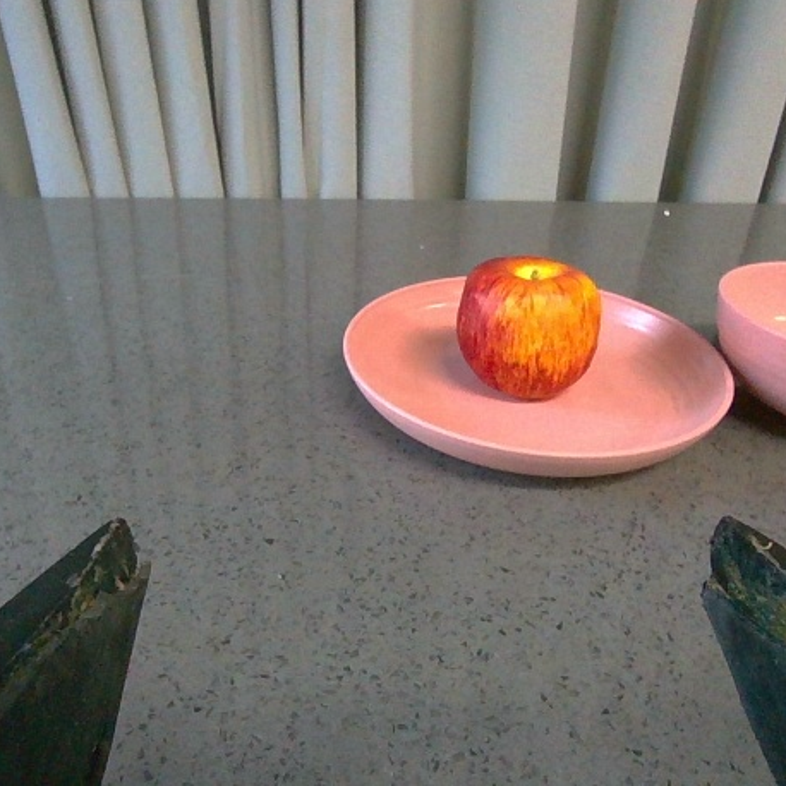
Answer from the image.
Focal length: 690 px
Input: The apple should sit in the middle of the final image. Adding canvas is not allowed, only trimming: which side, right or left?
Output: left
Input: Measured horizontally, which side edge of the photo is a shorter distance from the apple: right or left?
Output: right
